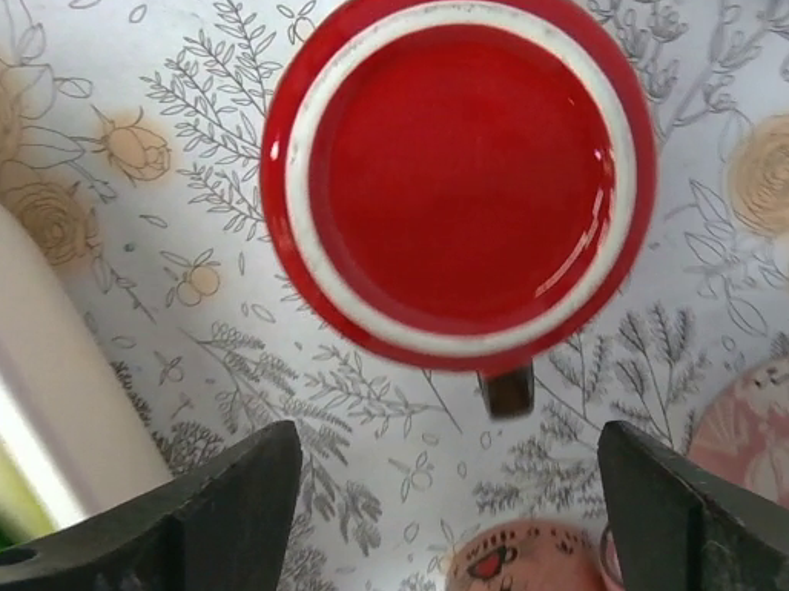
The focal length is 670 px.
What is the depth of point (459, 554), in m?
0.26
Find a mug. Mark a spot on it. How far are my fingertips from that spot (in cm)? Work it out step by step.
Where the fingertips would meet: pixel (447, 434), depth: about 14.9 cm
Mug: pixel (461, 154), depth: about 13.2 cm
Ahead = object depth - fingertip depth = 13.2 - 14.9 = -1.7 cm
Right of the fingertips: about 0.3 cm
Down from the fingertips: about -5.8 cm
Total distance = sqrt(ahead^2 + right^2 + down^2) = sqrt((-1.7)^2 + 0.3^2 + (-5.8)^2) = 6.1 cm
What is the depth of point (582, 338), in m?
0.23
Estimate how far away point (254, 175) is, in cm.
21.1
